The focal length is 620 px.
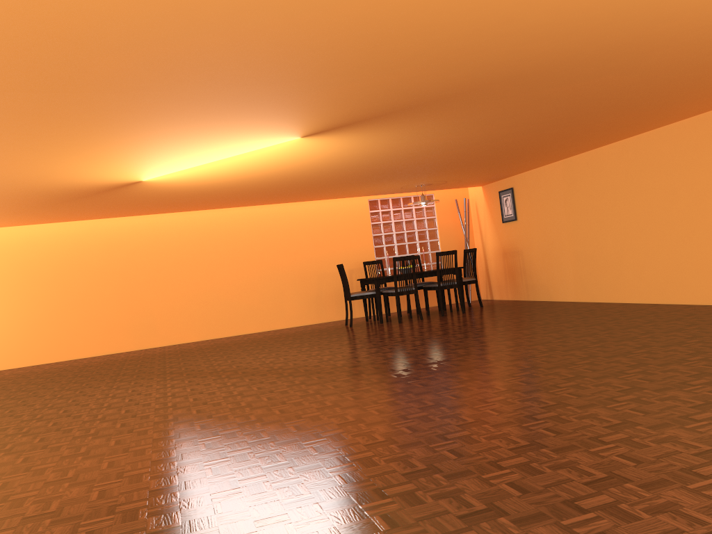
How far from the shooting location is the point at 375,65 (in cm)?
307

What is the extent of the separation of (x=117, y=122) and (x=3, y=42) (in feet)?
4.04

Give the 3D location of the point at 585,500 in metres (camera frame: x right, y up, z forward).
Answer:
(0.64, -0.66, 1.73)

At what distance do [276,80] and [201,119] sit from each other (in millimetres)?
771

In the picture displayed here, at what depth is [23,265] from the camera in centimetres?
775

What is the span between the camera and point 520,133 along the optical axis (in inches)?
210

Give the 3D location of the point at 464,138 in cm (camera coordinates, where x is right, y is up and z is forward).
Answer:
(93, 110, 528)

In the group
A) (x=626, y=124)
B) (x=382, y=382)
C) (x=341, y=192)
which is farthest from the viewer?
(x=341, y=192)

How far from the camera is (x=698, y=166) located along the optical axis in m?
5.57

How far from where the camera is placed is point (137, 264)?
26.7 feet

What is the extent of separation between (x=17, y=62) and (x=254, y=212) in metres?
6.15

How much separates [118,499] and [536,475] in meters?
1.47

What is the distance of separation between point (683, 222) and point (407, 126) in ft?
9.97

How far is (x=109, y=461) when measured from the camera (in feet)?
9.07

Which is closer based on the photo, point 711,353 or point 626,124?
point 711,353

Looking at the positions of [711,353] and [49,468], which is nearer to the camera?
[49,468]

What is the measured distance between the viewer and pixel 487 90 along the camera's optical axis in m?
3.79

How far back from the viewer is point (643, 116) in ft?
17.3

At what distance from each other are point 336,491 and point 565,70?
274 cm

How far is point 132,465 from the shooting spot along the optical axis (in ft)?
8.69

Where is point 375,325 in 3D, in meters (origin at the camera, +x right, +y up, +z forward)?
(0.24, -0.72, 7.61)

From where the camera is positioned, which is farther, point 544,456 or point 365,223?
point 365,223

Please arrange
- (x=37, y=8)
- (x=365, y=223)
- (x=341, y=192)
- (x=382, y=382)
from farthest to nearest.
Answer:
(x=365, y=223), (x=341, y=192), (x=382, y=382), (x=37, y=8)
